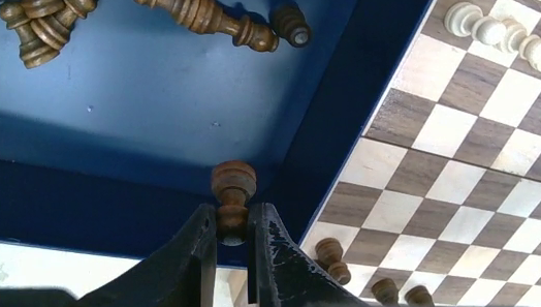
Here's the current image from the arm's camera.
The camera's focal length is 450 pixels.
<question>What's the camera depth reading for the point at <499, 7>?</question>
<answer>About 8.3 inches.</answer>
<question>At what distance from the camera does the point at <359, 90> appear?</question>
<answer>About 7.7 inches.</answer>
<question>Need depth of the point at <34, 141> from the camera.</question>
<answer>About 8.5 inches.</answer>
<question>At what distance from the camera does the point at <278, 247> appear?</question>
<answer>About 4.1 inches.</answer>
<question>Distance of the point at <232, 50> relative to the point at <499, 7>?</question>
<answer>About 5.1 inches.</answer>
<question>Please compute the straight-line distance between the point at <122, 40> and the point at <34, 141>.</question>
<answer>About 2.7 inches.</answer>
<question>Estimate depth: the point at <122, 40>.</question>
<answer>About 7.9 inches.</answer>
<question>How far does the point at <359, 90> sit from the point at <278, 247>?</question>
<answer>About 4.4 inches.</answer>
